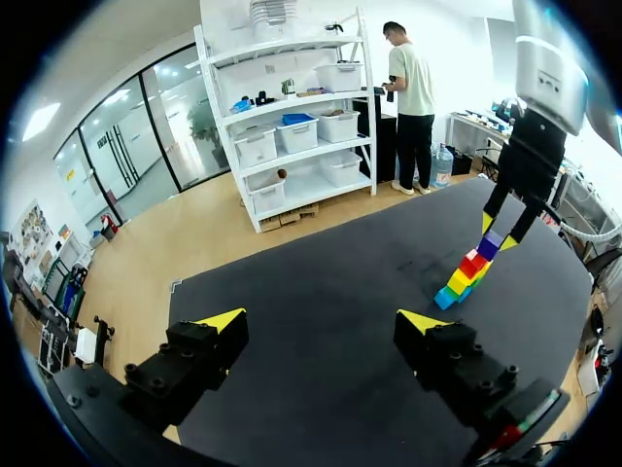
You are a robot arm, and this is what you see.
How far does the spot at (331,236) lie from the point of view of this shot? Roughly is fine.
485 millimeters
Please tell me the depth of the spot at (334,234) as seen from the camera. Roughly is fine.
488 millimeters
does the spot at (233,327) sit further than 200 millimeters away from the lens
Answer yes or no.
no
